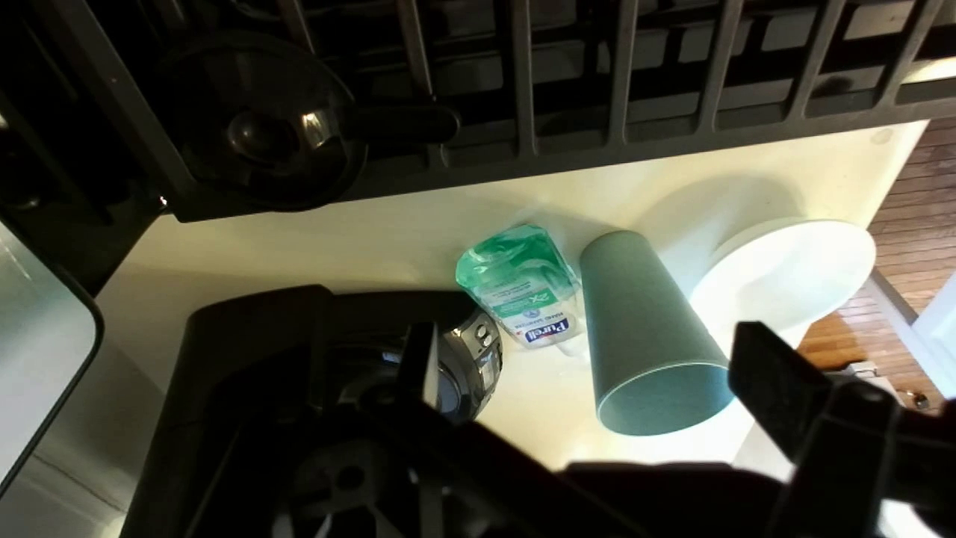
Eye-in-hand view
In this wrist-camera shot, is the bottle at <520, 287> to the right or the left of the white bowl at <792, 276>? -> Left.
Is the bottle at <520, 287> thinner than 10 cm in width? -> Yes.
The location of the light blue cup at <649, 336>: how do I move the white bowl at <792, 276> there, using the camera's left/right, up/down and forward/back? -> 15.2 cm left, 3.5 cm down and 11.9 cm back.
